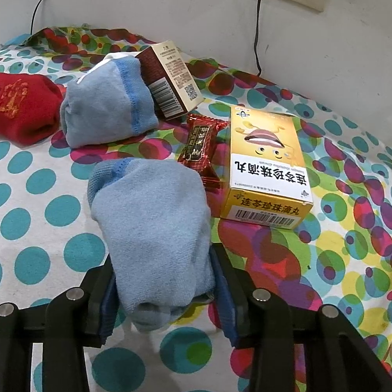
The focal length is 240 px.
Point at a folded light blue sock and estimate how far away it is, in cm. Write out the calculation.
Position in the image: (153, 228)
Edges: (107, 251), (211, 224)
Span in pixels = √((211 − 107)² + (251 − 224)²) = 107 px
Actual span ≈ 4.6 cm
Depth = focal length × actual span / span in pixels = 240 × 4.6 / 107 = 10.3 cm
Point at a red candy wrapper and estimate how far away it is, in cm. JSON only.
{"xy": [201, 149], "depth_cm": 15.1}
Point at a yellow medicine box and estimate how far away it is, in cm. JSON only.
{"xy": [266, 165], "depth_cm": 13.0}
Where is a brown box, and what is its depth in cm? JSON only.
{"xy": [173, 79], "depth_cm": 16.7}
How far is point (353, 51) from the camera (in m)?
0.167
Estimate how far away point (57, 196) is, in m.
0.149
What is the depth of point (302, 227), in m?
0.138
